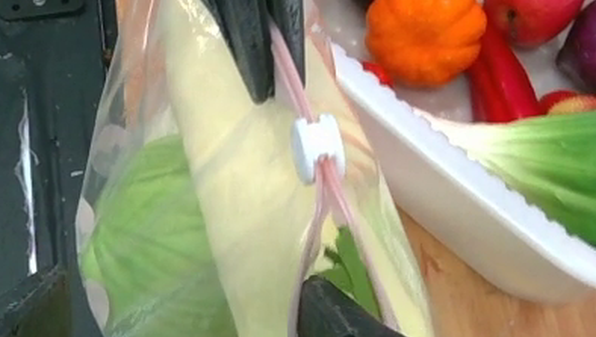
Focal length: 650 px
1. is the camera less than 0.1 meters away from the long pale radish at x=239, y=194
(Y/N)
N.
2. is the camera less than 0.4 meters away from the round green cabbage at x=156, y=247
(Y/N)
Y.
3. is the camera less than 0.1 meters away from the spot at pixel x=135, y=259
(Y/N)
N.
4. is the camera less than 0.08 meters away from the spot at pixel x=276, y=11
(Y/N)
N.
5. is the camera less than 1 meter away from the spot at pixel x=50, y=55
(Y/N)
Y.
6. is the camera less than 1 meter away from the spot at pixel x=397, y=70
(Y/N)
Y.
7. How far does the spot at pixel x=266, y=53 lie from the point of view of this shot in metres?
Somewhere near 0.167 meters.
